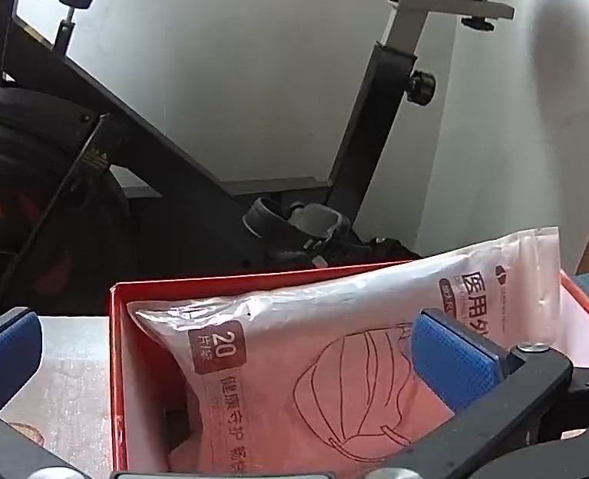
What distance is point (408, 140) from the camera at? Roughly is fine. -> 1.22 m from the camera.
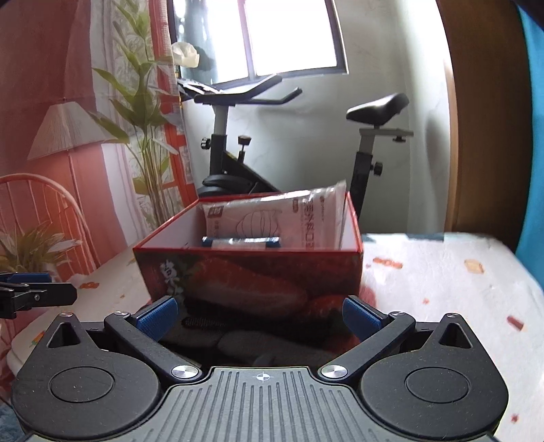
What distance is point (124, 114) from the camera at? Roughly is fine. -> 0.60 m from the camera.
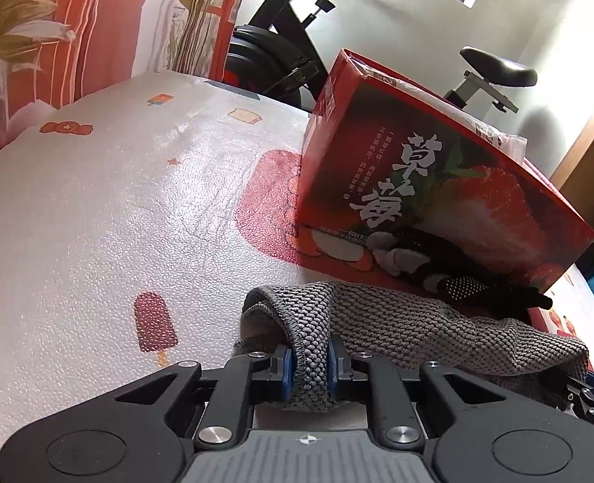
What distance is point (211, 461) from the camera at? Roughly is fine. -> 0.05 m from the camera.
